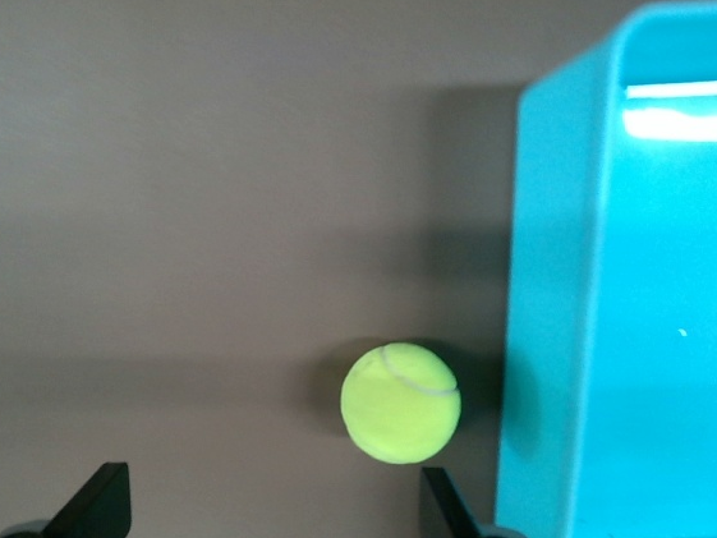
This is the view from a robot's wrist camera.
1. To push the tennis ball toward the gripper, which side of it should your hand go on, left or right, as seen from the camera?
right
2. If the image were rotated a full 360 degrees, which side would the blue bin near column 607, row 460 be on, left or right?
right
